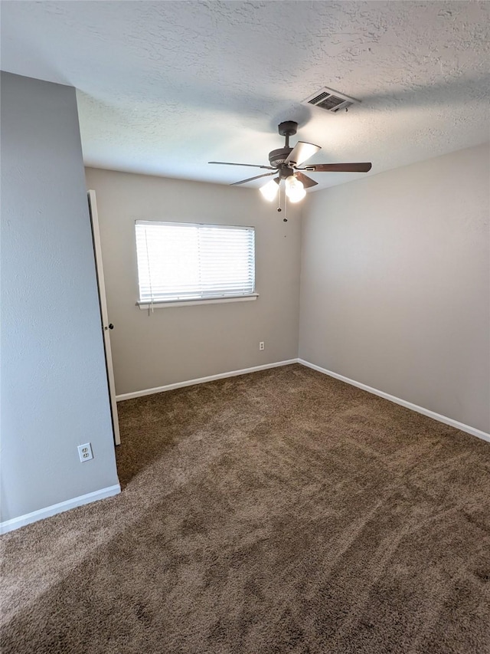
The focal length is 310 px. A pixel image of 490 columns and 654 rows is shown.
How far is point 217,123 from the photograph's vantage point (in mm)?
2111

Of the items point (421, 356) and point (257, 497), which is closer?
point (257, 497)

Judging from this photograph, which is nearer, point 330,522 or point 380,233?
point 330,522

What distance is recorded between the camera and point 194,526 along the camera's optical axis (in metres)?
1.85

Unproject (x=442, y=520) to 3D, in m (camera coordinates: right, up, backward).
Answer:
(1.19, -1.17, -1.87)

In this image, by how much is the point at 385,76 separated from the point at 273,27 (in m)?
0.69

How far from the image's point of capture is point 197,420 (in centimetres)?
308

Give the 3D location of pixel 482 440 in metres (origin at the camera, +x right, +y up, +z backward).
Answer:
(2.08, -0.99, -2.70)

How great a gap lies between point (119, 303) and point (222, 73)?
2.41m

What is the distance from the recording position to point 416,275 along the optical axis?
10.1 feet

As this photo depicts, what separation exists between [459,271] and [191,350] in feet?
9.52

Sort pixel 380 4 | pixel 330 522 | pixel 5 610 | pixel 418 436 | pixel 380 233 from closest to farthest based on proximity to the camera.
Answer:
1. pixel 380 4
2. pixel 5 610
3. pixel 330 522
4. pixel 418 436
5. pixel 380 233

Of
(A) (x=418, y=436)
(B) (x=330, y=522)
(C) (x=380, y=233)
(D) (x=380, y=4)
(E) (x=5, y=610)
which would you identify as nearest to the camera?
(D) (x=380, y=4)

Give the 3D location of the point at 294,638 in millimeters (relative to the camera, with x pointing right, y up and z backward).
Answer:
(206, -1294, -1287)

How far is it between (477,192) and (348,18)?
2056 mm

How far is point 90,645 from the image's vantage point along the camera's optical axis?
127cm

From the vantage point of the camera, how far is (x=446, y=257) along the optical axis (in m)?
2.82

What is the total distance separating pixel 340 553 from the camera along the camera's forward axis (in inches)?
65.3

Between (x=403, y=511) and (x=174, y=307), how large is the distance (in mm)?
2853

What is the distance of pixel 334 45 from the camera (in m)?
1.36

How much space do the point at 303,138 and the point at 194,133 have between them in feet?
2.72

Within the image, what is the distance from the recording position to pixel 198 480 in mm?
2240
